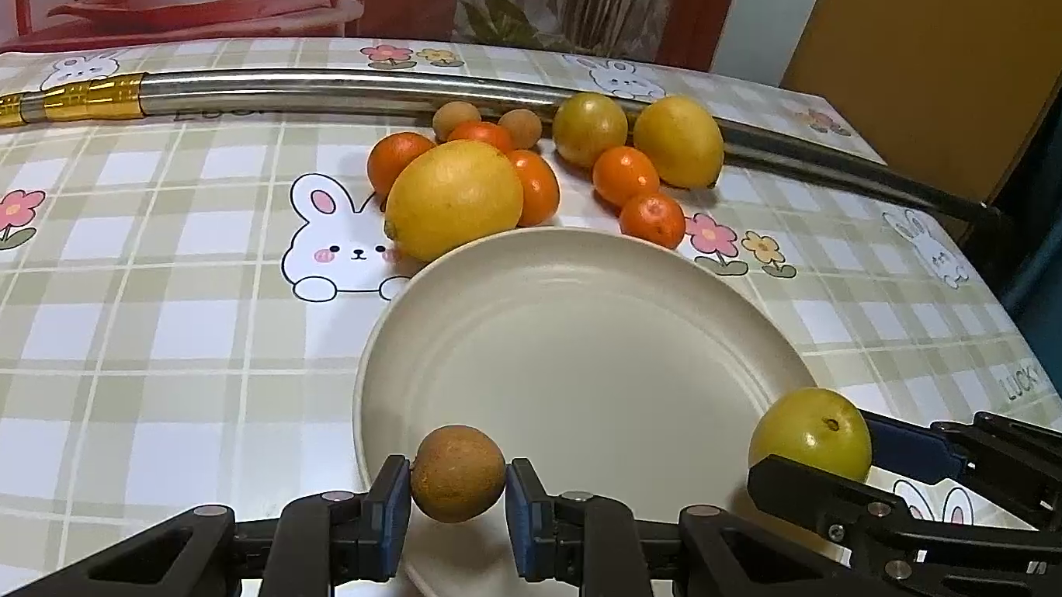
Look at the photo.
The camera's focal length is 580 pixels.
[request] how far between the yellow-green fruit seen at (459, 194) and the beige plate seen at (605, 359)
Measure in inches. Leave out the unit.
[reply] 4
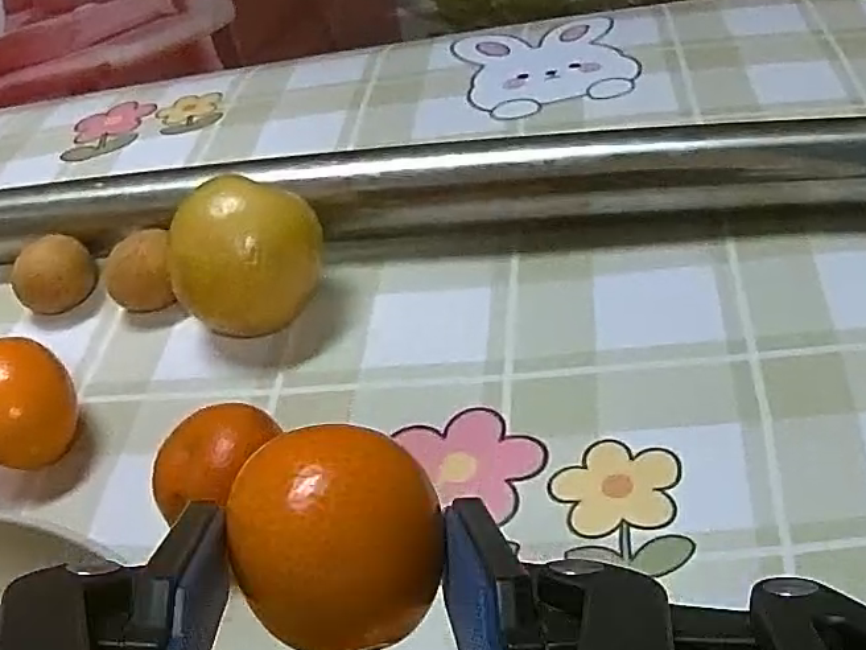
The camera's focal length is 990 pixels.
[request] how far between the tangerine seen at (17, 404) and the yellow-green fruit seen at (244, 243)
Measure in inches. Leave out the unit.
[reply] 3
